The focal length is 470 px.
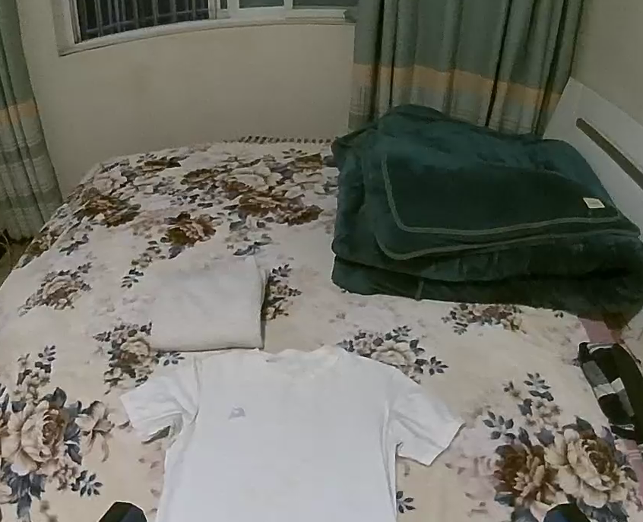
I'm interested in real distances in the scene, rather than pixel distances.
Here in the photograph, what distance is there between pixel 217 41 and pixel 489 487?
5.916 ft

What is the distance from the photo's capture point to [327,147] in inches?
68.28

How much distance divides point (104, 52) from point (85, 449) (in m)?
1.698

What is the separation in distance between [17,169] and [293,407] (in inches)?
76.64

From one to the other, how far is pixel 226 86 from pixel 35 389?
4.653ft

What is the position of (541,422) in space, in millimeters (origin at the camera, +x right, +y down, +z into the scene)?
(439, 302, 813)

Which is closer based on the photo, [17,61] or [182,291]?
[182,291]

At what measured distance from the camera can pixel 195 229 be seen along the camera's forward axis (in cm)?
131.4

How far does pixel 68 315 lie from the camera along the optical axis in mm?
1046

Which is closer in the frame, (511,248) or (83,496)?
(83,496)

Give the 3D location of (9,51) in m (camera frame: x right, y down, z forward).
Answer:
(-1.357, -1.030, 1.590)

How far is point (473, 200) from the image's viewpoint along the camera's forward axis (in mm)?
1004

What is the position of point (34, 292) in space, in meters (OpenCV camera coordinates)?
(-0.802, 0.043, 1.136)

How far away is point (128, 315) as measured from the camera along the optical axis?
103.6cm

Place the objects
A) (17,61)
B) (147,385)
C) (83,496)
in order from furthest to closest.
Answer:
(17,61) > (147,385) > (83,496)

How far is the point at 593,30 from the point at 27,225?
2.682m

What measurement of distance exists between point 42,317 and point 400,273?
0.902m

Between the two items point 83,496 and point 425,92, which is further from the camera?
point 425,92

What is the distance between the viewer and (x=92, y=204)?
1485mm

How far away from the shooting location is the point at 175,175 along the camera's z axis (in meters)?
1.594

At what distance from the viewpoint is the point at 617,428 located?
2.597 feet

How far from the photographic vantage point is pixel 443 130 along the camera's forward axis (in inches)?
57.12

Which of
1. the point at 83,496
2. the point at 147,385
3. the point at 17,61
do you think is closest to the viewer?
the point at 83,496
